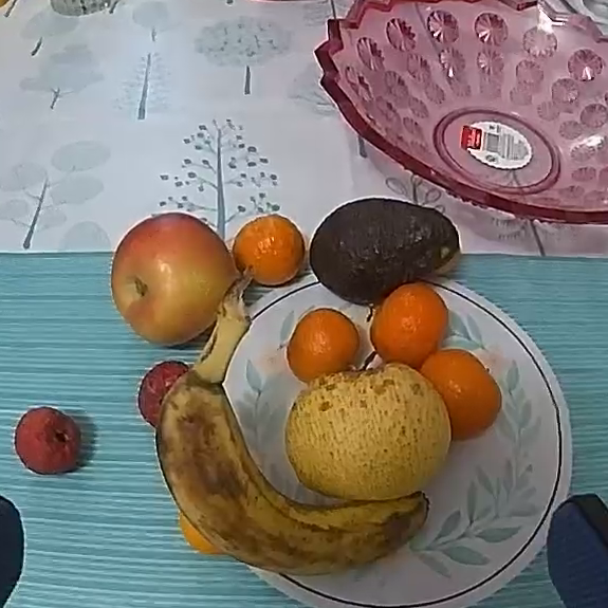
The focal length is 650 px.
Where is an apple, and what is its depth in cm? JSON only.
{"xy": [172, 268], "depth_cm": 31.9}
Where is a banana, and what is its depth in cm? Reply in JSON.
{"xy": [214, 478], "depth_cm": 24.2}
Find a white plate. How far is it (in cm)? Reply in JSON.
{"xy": [501, 482], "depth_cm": 31.4}
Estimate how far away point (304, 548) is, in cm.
25.7
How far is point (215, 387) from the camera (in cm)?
24.9
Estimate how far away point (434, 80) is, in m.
0.480
